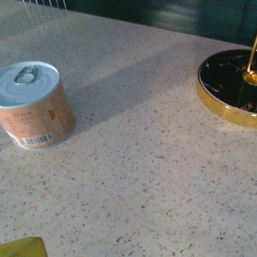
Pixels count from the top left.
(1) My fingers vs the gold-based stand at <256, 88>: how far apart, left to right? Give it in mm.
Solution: Right 113 mm
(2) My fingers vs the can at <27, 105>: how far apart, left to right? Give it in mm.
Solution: Left 130 mm
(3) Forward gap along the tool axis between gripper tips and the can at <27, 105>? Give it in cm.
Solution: 15.7 cm
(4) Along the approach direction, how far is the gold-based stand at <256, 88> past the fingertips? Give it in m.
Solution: 0.257 m
